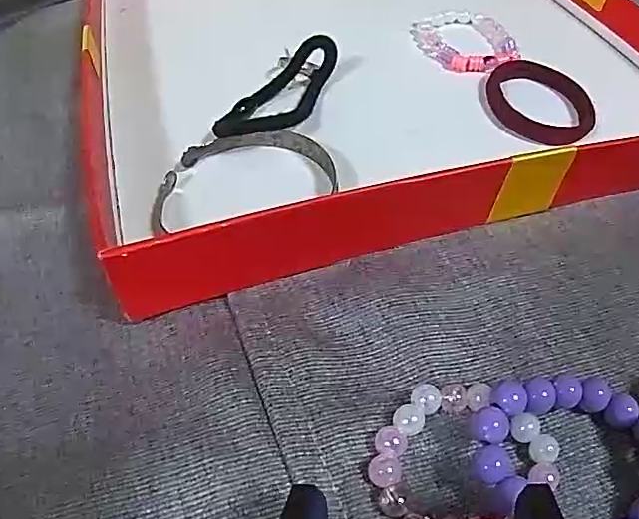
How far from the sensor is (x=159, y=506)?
5.38 inches

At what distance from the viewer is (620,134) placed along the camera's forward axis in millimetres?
234

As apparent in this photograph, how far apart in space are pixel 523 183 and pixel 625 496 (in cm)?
10.3

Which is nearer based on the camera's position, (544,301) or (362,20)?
(544,301)

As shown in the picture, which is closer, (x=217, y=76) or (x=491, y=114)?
(x=491, y=114)

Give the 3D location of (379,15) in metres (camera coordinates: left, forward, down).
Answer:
(-0.027, 0.302, -0.129)

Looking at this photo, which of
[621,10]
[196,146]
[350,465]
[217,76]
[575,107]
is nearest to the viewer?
[350,465]

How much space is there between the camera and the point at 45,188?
8.81 inches

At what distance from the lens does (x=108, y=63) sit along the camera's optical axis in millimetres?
279

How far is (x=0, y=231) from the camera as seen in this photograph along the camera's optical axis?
0.683 feet

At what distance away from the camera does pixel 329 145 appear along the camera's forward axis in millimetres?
226

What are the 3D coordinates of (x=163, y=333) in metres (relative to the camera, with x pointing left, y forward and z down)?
(0.046, 0.174, 0.020)

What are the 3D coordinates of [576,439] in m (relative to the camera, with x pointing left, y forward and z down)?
(-0.068, 0.146, 0.047)

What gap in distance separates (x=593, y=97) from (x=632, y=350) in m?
0.14

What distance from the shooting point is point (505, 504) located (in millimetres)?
132

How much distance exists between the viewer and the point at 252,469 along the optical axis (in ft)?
0.47

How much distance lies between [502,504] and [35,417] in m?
0.13

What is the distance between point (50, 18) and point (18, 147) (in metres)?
0.15

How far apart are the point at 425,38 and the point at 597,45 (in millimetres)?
99

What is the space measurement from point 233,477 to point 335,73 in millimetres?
181

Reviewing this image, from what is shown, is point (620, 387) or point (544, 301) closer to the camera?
point (620, 387)

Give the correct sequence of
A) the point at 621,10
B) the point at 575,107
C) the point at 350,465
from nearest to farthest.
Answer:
the point at 350,465 < the point at 575,107 < the point at 621,10

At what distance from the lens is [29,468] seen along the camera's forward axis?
0.469 ft
